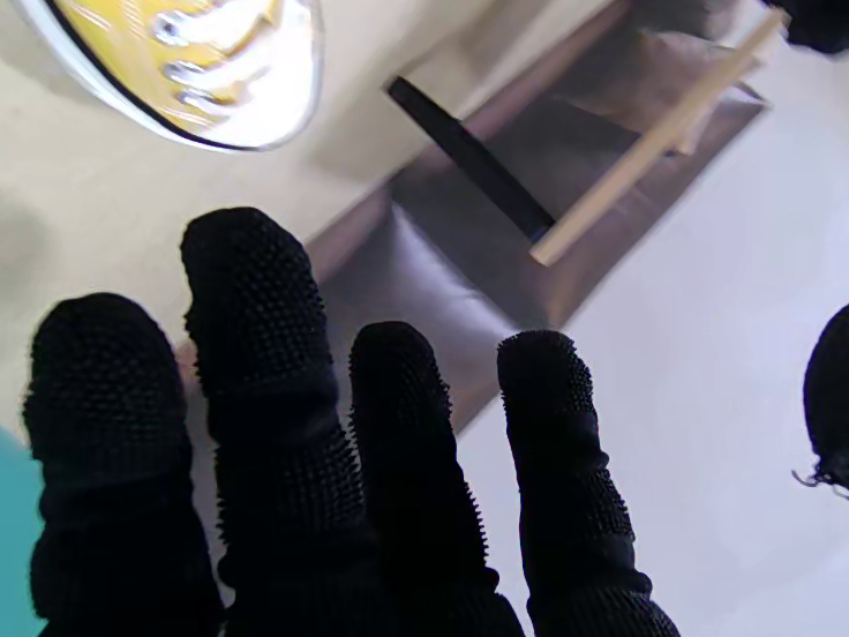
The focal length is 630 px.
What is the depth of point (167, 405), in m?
0.082
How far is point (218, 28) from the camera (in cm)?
18.2
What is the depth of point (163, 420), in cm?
8.1
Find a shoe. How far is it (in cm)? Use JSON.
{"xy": [181, 32], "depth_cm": 17.6}
